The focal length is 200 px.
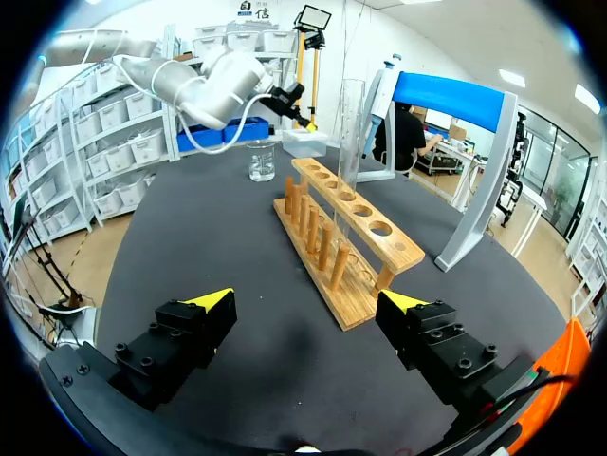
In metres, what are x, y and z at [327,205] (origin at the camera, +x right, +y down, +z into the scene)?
(0.037, -0.029, 0.363)

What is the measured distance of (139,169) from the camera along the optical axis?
1.549m

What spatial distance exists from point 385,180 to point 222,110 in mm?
413

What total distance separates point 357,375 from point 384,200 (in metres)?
0.331

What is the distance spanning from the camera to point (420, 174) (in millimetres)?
2759

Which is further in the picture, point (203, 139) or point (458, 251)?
point (203, 139)

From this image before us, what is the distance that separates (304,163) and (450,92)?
0.269 meters

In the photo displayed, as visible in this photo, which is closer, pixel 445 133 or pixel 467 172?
pixel 467 172

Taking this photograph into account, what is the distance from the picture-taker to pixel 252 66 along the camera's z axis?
1.005 feet

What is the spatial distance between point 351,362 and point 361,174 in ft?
1.351

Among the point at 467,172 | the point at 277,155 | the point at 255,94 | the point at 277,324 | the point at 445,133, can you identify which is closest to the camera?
the point at 277,324

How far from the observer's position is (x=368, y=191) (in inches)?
16.48

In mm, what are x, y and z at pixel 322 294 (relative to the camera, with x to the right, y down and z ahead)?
(17, 78, 204)

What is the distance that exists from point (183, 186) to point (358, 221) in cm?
42.8

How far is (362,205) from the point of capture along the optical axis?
0.204 metres

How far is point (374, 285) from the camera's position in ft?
0.680

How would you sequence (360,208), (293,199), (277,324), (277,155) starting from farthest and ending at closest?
(277,155), (293,199), (360,208), (277,324)

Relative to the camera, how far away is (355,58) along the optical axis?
1977 millimetres

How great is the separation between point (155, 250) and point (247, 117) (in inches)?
86.31

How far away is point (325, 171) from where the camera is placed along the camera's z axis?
0.274 m

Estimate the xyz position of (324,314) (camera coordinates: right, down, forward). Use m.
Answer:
(0.018, 0.096, 0.191)

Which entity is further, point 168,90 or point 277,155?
point 277,155

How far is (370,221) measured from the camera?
7.12 inches
